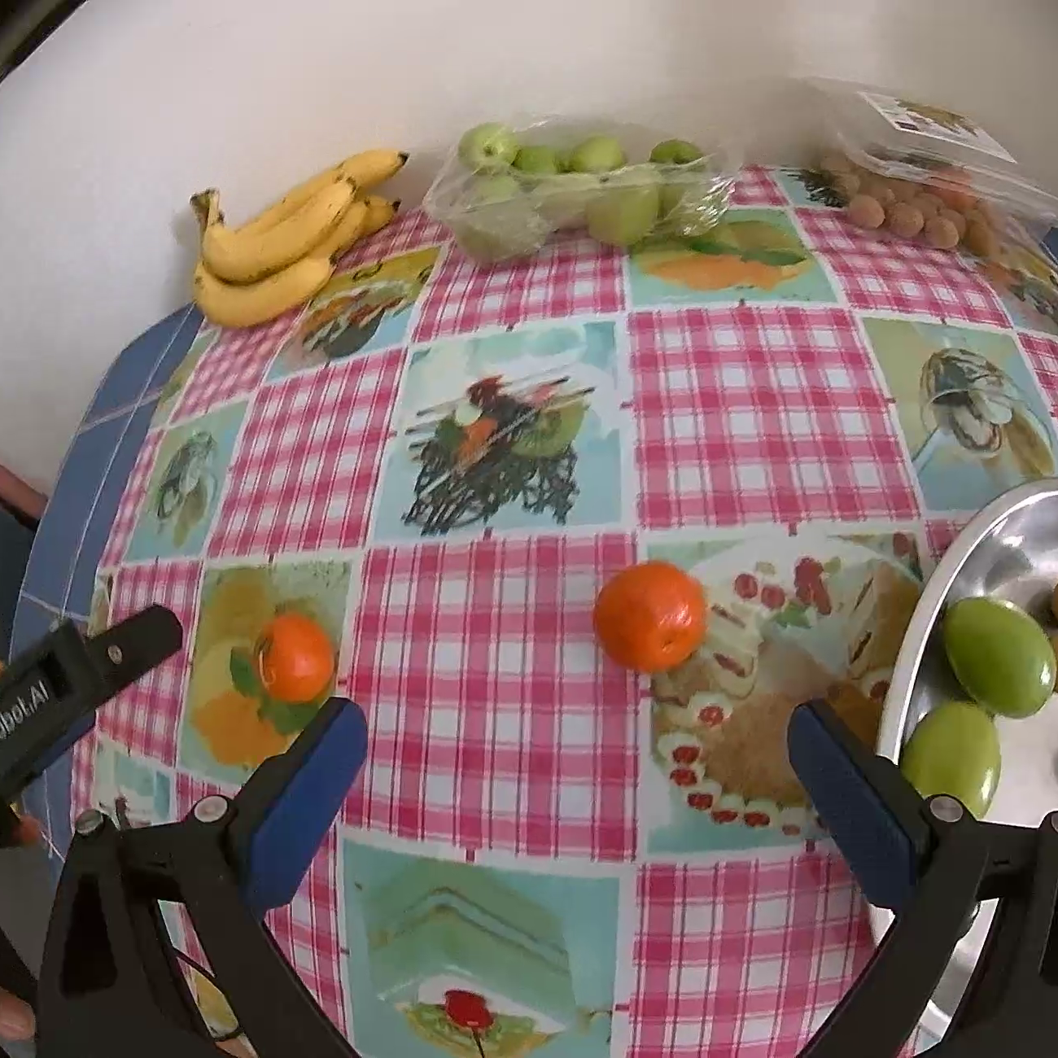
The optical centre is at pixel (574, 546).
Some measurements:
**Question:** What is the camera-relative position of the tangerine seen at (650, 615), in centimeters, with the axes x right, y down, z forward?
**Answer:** 2.3, 1.7, 14.7

